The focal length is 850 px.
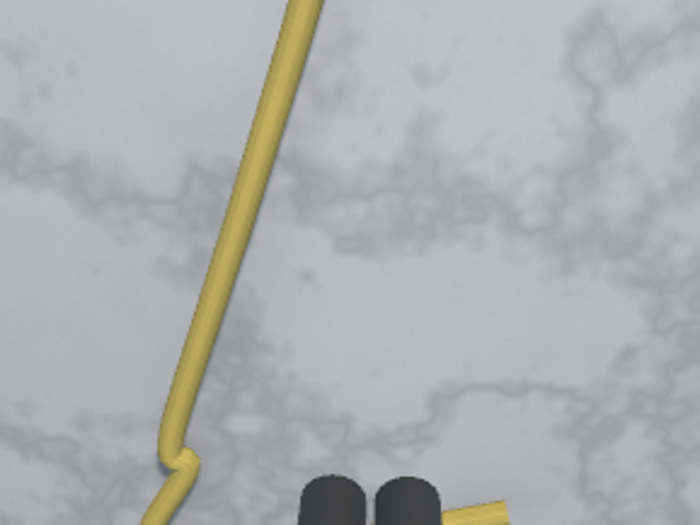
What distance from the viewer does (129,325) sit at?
171 mm

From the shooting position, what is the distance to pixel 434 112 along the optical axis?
0.498ft

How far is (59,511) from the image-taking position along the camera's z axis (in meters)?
0.193

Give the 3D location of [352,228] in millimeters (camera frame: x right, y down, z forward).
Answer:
(0, -6, 161)

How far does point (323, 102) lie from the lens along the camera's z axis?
152mm

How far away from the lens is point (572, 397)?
17.6cm

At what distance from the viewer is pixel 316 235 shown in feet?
0.532

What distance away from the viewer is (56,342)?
0.570 ft

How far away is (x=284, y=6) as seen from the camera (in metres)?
0.145

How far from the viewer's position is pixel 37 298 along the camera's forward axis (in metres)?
0.169
